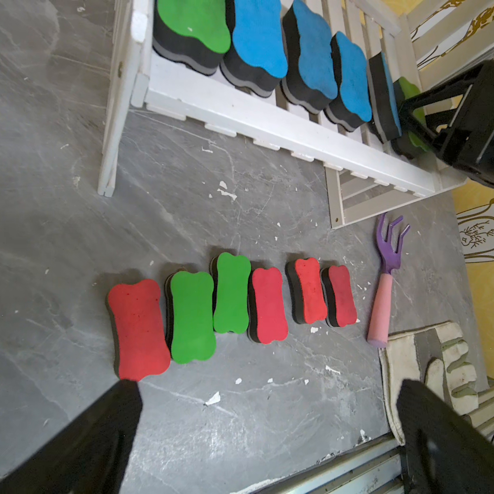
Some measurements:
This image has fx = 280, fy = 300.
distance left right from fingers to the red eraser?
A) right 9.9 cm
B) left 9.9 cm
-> B
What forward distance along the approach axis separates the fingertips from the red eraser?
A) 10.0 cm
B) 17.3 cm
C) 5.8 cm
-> A
